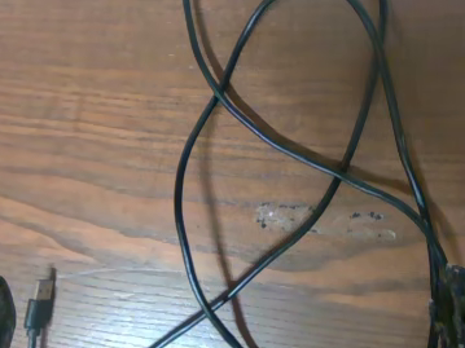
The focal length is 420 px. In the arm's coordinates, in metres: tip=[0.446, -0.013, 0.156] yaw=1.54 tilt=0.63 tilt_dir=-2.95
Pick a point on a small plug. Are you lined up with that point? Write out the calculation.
Small plug: at (39, 309)
Where the gripper would land if lowered straight down: (258, 271)
Offset right in the picture ≈ -0.140 m
Offset up in the picture ≈ -0.026 m
Picture right, in the arm's axes = (cos(yaw), sin(yaw)) = (cos(1.54), sin(1.54)) = (0.031, 1.000)
Picture up, in the arm's axes = (-sin(yaw), cos(yaw)) = (-1.000, 0.031)
Move = offset right * picture right + offset up * picture up = -0.140 * (0.031, 1.000) + (-0.026) * (-1.000, 0.031) = (0.022, -0.141) m
New position = tip + move = (0.446, -0.013) + (0.022, -0.141) = (0.468, -0.154) m
Length of the move = sqrt(0.022^2 + (-0.141)^2) = 0.143 m
Lined up (within 0.02 m)? 0.143 >= 0.02, so no
